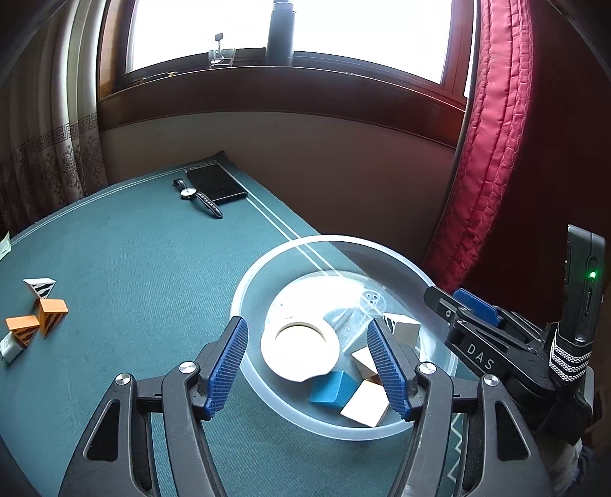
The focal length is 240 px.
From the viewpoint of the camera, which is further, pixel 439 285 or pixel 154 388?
pixel 439 285

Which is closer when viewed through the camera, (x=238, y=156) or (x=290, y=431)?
(x=290, y=431)

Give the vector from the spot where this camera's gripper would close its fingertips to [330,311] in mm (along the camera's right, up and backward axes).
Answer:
(28, -22, -116)

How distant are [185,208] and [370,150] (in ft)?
1.42

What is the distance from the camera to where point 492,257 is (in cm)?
35.1

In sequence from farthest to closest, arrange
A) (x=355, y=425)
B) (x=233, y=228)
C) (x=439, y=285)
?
(x=439, y=285) > (x=233, y=228) > (x=355, y=425)

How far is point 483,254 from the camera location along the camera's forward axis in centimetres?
35.5

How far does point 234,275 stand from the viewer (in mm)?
269

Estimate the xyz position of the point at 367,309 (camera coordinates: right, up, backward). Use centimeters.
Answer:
(7.0, -5.7, -25.4)

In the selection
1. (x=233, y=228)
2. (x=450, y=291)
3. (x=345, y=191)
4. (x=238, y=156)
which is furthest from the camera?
(x=345, y=191)

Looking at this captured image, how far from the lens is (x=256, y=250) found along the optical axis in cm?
30.4

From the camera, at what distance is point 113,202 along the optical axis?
1.140 feet

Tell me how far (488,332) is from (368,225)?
1.866 ft

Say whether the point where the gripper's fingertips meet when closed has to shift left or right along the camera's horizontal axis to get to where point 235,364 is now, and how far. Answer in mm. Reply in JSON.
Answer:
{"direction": "left", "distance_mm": 31}

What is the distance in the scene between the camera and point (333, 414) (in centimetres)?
16.2

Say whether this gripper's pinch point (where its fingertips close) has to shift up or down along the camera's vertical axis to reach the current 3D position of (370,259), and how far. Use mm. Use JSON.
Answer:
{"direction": "up", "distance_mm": 34}

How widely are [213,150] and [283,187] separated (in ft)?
0.70

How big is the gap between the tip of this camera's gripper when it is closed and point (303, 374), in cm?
7.1

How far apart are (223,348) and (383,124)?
0.56 meters

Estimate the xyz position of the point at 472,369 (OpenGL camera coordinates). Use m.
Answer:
(0.095, -0.063, -0.098)

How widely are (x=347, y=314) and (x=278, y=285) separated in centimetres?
8.3

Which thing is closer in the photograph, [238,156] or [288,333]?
[288,333]

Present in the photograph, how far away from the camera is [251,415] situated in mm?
158

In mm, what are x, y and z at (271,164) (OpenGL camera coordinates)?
(-85, 236, -553)

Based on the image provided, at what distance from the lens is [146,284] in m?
0.23

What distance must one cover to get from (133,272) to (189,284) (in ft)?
0.29

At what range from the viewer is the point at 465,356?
0.10 m
